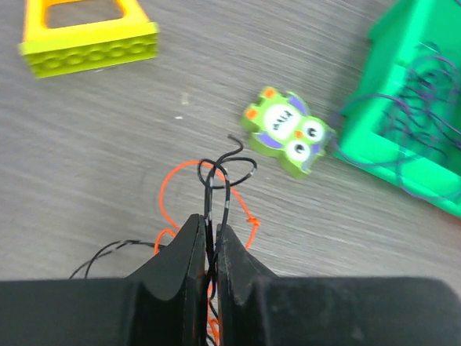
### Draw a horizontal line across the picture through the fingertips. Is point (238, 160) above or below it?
Point (238, 160) appears above the fingertips in the picture.

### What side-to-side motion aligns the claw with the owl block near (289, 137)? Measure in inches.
My estimate is 2.4 in to the right.

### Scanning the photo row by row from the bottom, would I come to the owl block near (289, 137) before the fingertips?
No.

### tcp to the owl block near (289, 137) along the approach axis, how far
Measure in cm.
That'd be 12.2 cm.

